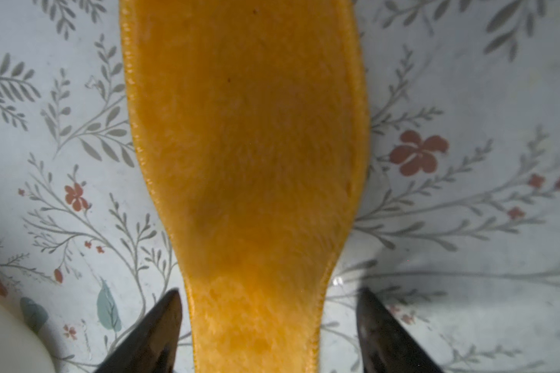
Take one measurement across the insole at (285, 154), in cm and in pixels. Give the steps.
Actual size ≈ 7.8 cm
Edge pixels: (142, 170), (367, 146)
Size in the image = sqrt((367 - 142)^2 + (170 - 146)^2) = 226 px
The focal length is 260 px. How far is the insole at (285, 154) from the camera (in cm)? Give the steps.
Distance from the camera = focal length * actual size / size in the image = 260 * 7.8 / 226 = 9.0 cm
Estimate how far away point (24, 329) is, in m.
0.147
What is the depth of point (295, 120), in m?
0.081
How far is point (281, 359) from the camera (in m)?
0.107
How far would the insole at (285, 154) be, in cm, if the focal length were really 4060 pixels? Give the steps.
Distance from the camera = focal length * actual size / size in the image = 4060 * 7.8 / 226 = 140.1 cm
